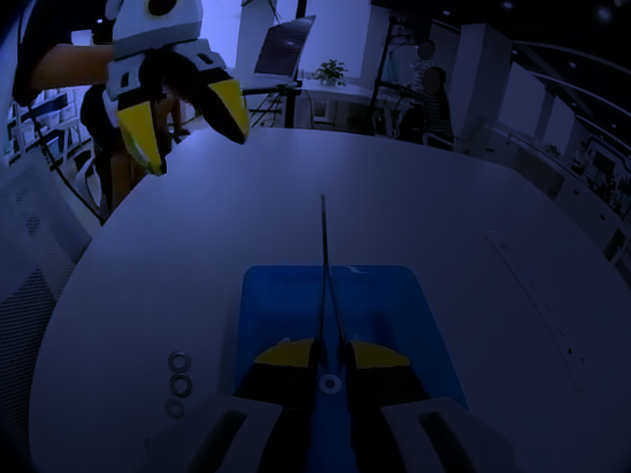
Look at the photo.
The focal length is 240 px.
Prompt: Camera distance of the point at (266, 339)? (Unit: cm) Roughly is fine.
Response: 17 centimeters

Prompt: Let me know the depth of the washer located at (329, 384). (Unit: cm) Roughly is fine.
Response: 15 centimeters

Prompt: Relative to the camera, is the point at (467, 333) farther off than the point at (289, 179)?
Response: Nope

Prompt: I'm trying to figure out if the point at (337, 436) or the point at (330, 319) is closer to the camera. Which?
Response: The point at (337, 436)

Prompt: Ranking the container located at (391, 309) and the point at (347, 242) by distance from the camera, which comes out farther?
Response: The point at (347, 242)

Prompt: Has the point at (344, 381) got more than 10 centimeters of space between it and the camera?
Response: Yep

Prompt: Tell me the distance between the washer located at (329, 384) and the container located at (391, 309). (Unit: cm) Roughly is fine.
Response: 8 centimeters

